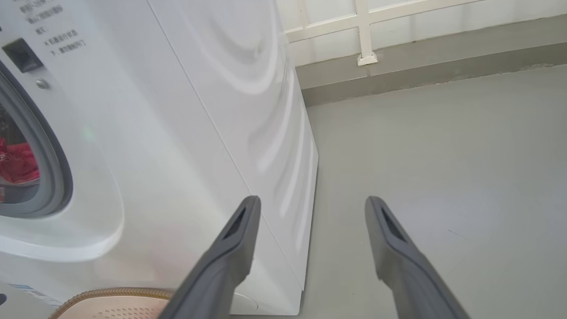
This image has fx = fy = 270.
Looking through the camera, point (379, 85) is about 977 millimeters away.
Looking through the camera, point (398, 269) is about 72 millimeters away.
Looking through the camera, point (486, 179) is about 557 millimeters away.
